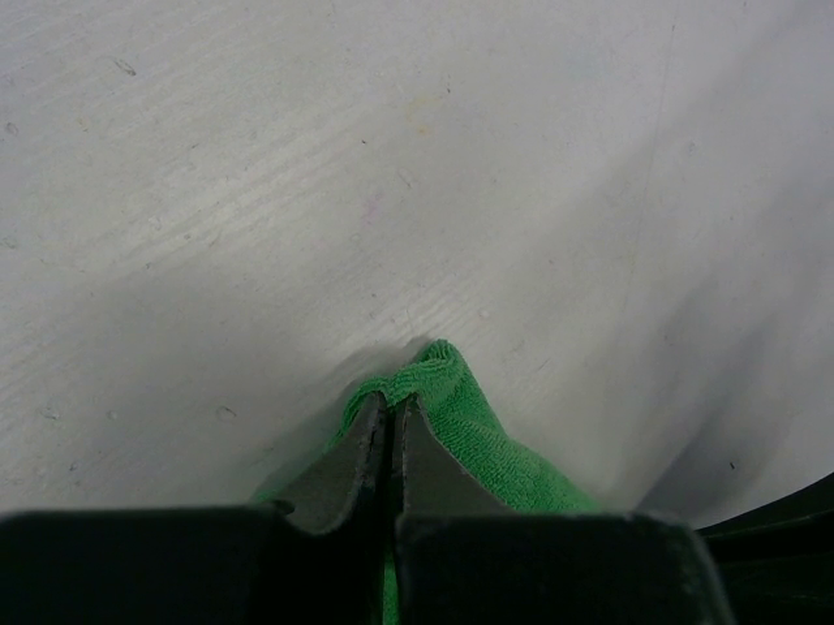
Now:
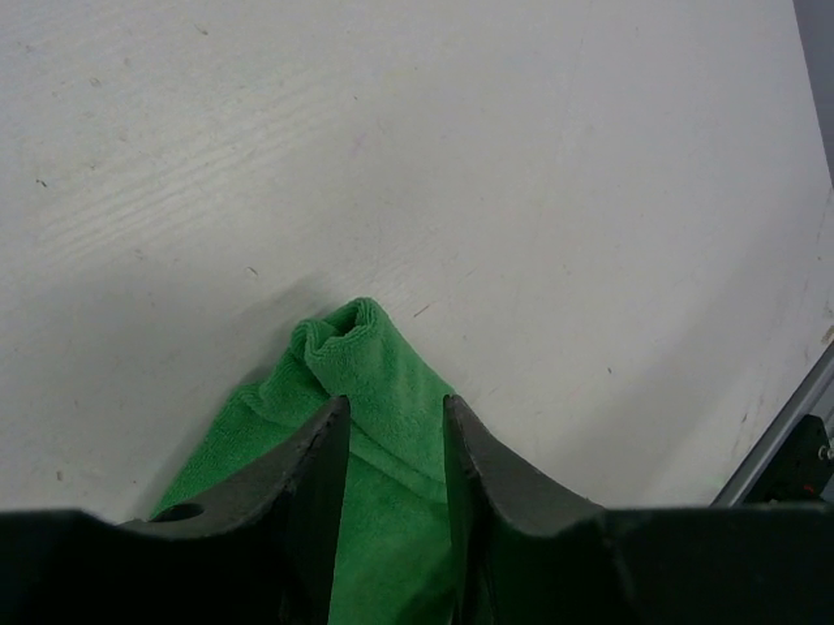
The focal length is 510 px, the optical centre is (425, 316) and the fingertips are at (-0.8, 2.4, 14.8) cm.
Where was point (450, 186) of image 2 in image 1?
[506, 251]
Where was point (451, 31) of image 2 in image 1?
[495, 33]
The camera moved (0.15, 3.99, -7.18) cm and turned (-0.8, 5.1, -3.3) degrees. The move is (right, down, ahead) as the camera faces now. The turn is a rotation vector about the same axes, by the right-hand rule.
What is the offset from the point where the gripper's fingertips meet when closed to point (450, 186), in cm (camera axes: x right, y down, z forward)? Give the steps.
In image 1: (506, 251)
Lens distortion: small
With the camera's turn undone = (506, 251) rotated by (0.8, -5.1, 3.3) degrees = (464, 248)
Shift in y = 248 - 186 = 62 px
Pixels from centre = 248 - 316 = -68 px
Depth = (focal length * move down - pixels from centre * move ahead) / shift = (510 * 3.99 - (-68) * (-7.18)) / 62 = (2034.9 - 488.24) / 62 = 1546.66 / 62 = 24.9 cm
Right of the camera = (x - centre x) * depth / focal length = (450 - 425) * 24.9 / 510 = 1.2 cm
Down from the camera = (y - centre y) * depth / focal length = (186 - 316) * 24.9 / 510 = -6.3 cm
From the fingertips = (right, down, depth) - fingertips = (1.2, -6.3, 24.9) - (-0.8, 2.4, 14.8) = (2.0, -8.7, 10.1) cm
Between the fingers? no
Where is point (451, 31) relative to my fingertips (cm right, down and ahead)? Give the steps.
In image 1: (495, 33)
Lens distortion: small
With the camera's turn undone = (495, 33) rotated by (0.8, -5.1, 3.3) degrees = (466, 30)
Shift in x = 466 - 451 = 15 px
Pixels from centre = 466 - 425 = 41 px
Depth = (focal length * move right - pixels from centre * move ahead) / shift = (510 * 0.15 - 41 * (-7.18)) / 15 = (76.5 - (-294.38)) / 15 = 370.88 / 15 = 24.7 cm
Right of the camera: about 1.3 cm
Down from the camera: about -14.0 cm
From the fingertips = (right, down, depth) - fingertips = (1.3, -14.0, 24.7) - (-0.8, 2.4, 14.8) = (2.1, -16.4, 9.9) cm
Between the fingers? no
